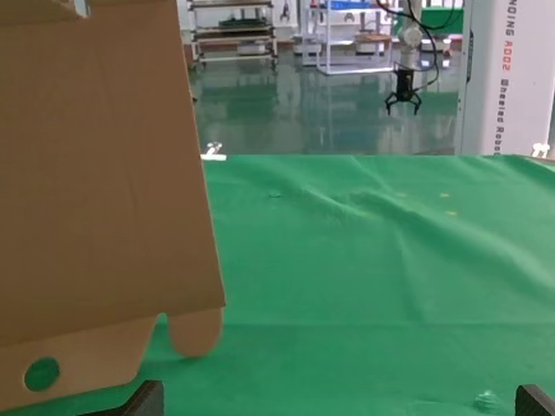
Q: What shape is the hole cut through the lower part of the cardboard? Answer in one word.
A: Round
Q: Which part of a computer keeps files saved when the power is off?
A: The storage drive
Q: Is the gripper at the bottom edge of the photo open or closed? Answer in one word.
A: Open
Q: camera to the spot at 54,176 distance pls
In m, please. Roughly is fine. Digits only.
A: 0.31
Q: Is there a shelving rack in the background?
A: Yes, there is
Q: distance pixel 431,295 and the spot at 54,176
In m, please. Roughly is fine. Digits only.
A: 0.31
